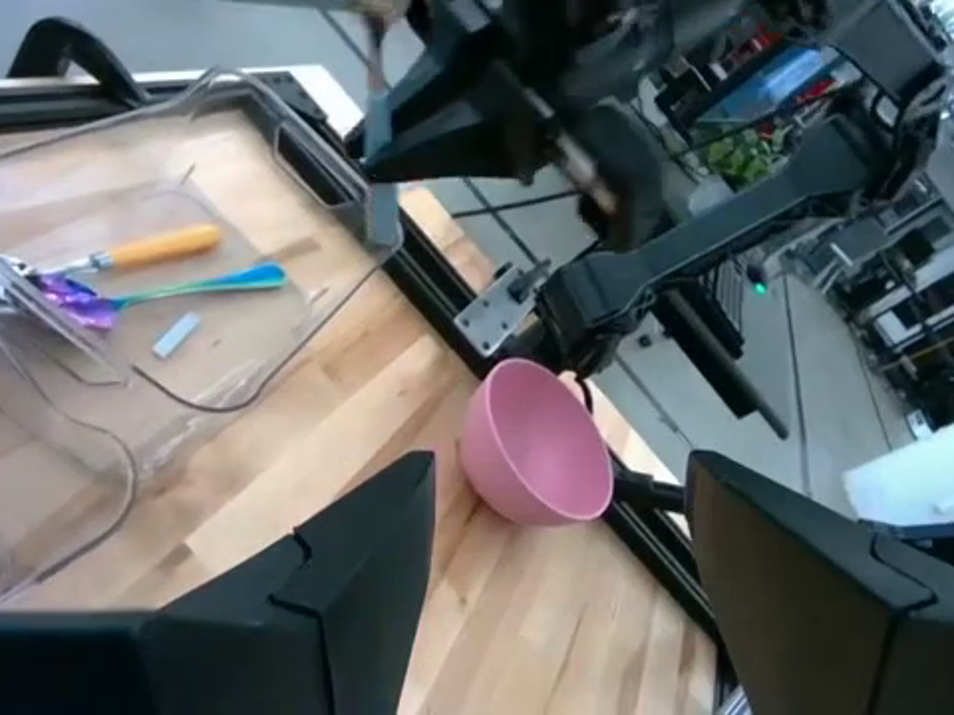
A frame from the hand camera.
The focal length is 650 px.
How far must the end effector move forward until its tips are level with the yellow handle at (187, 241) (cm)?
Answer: 36.7 centimetres
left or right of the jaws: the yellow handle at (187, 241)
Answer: Left
